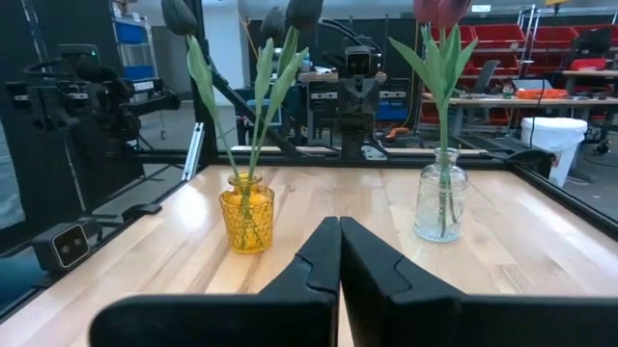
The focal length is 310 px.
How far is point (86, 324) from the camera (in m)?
0.303
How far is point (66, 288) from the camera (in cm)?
35.3
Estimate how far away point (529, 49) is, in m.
3.683
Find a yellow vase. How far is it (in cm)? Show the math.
Position in the image: (247, 202)
Opposite edges: (246, 173), (246, 253)
Span in the image = 253 − 173 = 80 px
Actual span ≈ 10.5 cm
Depth = focal length × actual span / span in the image = 310 × 10.5 / 80 = 40.7 cm
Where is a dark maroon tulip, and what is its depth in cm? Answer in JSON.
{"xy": [428, 13], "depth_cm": 37.2}
